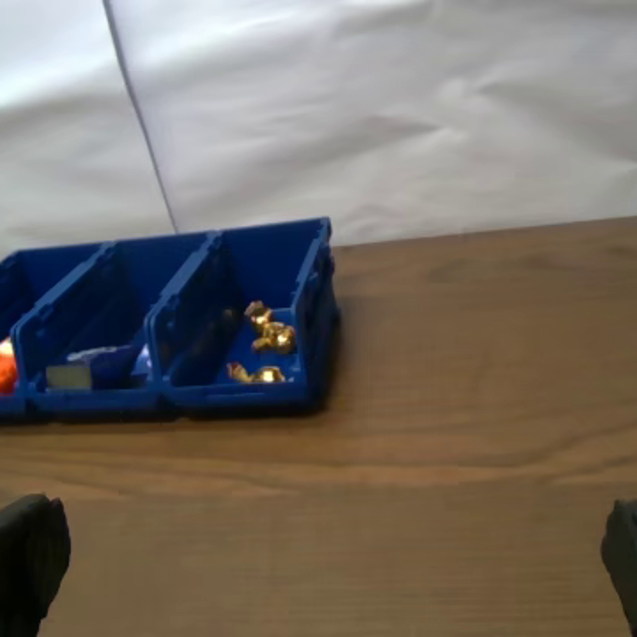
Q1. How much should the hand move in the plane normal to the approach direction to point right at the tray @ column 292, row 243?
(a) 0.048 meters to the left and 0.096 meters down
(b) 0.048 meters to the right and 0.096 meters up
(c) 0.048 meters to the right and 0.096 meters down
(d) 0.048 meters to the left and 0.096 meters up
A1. (a)

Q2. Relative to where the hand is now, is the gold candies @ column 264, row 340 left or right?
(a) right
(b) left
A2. (b)

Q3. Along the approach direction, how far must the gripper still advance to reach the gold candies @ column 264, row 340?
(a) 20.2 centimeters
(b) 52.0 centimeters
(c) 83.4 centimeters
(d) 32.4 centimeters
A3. (d)

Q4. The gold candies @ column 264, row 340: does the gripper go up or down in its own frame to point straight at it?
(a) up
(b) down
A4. (b)

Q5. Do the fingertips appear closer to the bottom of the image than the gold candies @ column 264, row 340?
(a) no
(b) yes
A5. (b)

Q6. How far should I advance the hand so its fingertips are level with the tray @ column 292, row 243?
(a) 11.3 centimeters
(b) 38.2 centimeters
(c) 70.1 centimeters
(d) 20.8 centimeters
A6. (b)

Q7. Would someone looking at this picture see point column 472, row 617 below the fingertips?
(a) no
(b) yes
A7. (b)

